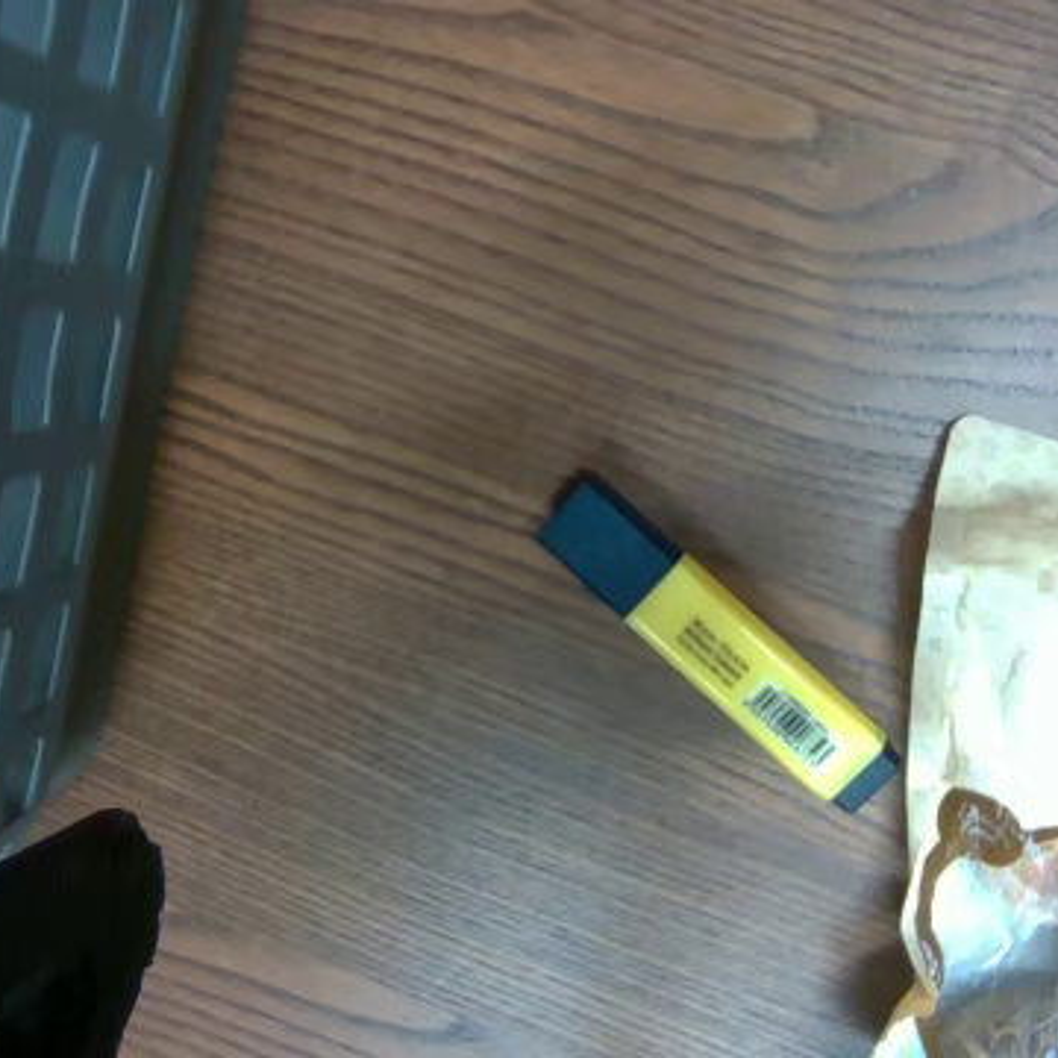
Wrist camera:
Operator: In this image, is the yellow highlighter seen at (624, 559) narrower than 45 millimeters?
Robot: yes
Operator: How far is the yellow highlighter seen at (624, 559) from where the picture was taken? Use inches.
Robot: 9.9 inches
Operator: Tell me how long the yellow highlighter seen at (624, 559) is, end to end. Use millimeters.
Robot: 114 millimeters
